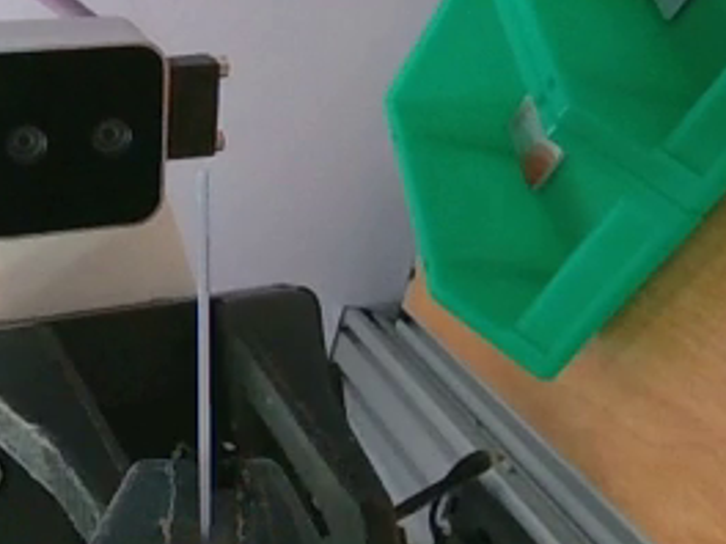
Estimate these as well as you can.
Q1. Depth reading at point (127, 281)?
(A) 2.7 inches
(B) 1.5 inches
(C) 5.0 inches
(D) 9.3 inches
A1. D

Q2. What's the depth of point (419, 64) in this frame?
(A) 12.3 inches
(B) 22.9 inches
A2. B

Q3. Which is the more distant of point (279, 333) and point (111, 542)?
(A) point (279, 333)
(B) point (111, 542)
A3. A

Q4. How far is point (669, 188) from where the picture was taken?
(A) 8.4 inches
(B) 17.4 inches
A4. B

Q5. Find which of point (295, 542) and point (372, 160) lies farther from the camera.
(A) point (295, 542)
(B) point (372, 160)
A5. B

